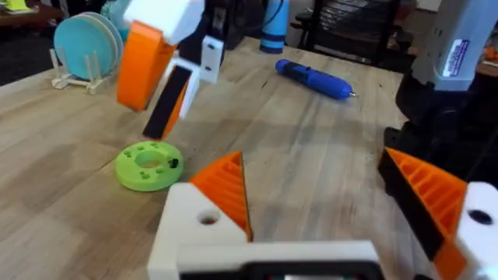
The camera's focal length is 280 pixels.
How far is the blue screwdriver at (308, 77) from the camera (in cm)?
69.8
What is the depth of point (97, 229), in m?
0.32
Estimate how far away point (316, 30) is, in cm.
172.5
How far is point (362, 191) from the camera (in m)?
0.42
